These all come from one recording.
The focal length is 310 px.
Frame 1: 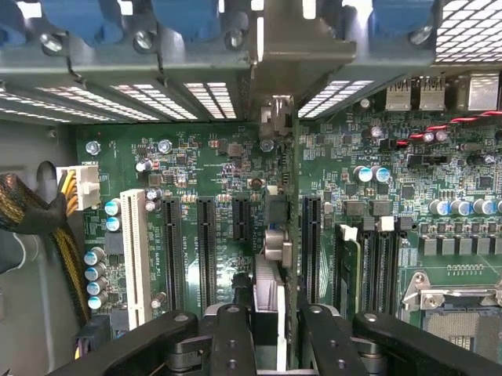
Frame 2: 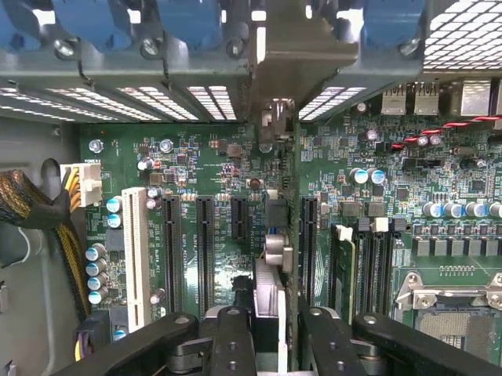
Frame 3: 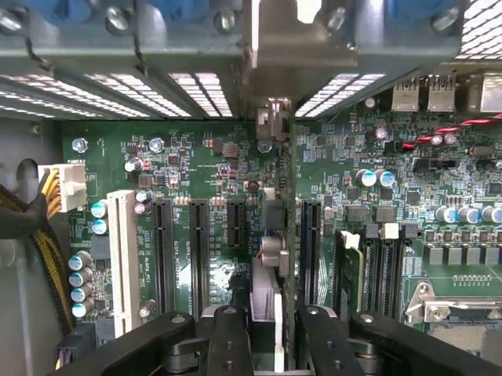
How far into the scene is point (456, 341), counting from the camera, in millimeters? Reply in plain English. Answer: Around 180 mm.
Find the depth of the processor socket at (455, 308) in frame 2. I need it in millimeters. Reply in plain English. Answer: Close to 193 mm.
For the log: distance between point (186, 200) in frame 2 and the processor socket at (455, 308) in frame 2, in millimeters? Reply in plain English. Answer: I'd say 181 mm.
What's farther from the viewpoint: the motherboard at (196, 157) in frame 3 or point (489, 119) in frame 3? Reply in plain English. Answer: My answer is the motherboard at (196, 157) in frame 3.
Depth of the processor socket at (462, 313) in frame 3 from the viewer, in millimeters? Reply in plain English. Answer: Somewhere near 177 mm.
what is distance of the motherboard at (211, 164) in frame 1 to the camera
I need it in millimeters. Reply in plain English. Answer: Close to 180 mm.
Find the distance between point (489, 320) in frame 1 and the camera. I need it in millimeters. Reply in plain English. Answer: Estimated at 189 mm.
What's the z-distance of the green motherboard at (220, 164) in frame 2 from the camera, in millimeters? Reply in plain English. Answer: I'd estimate 184 mm.
